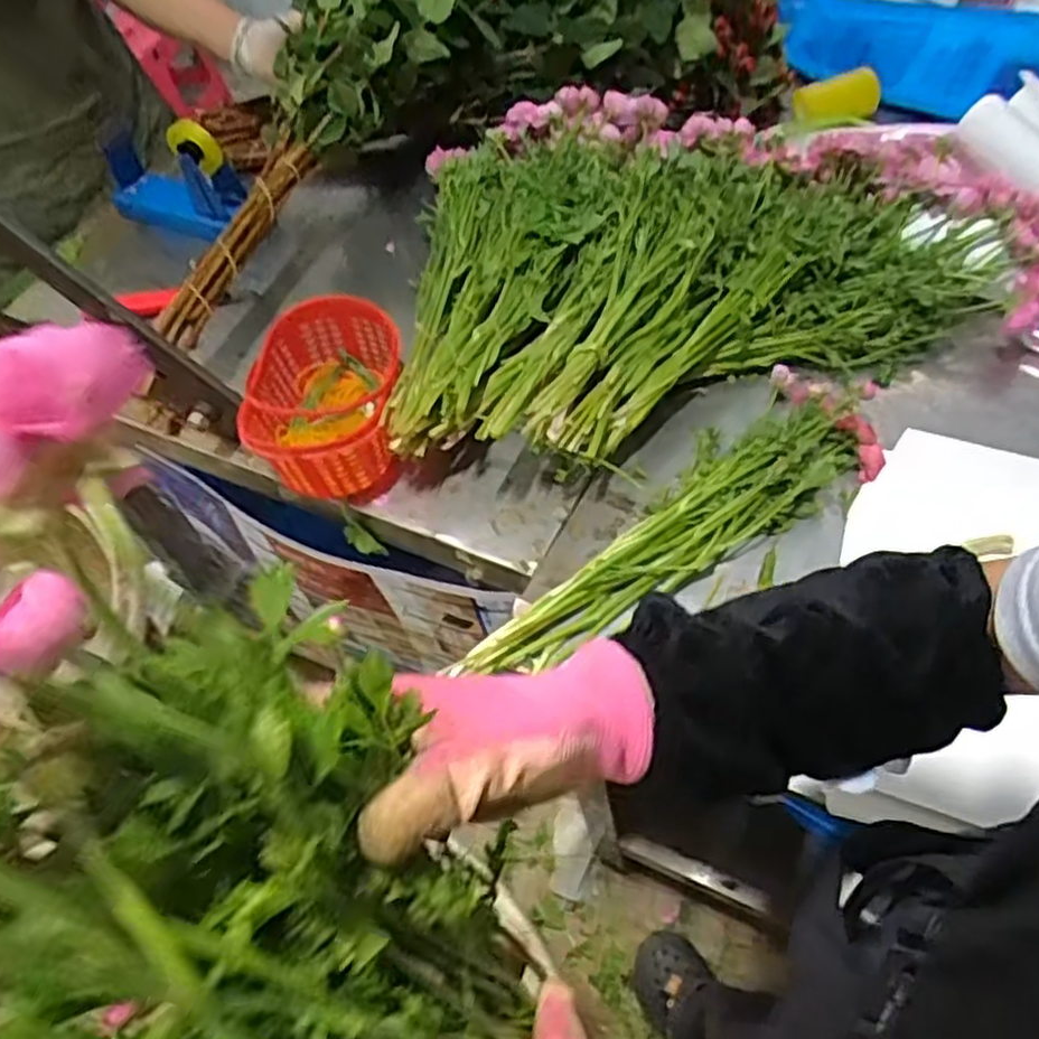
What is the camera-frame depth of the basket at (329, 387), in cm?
84.9
